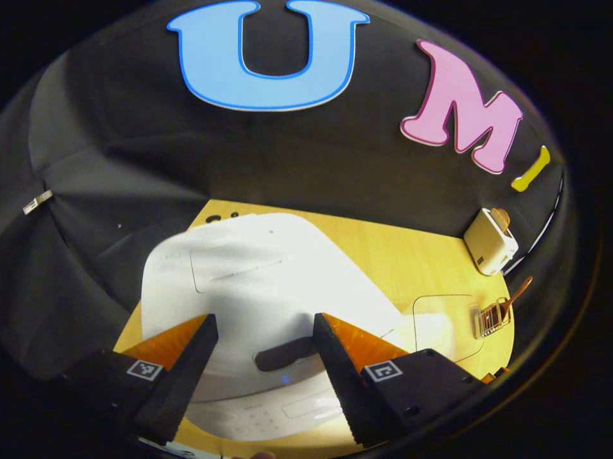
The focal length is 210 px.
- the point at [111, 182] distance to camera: 362 millimeters
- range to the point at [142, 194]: 452 millimeters
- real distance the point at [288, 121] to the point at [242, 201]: 331 millimeters
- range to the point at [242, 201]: 590 millimeters
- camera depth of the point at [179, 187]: 503 millimeters
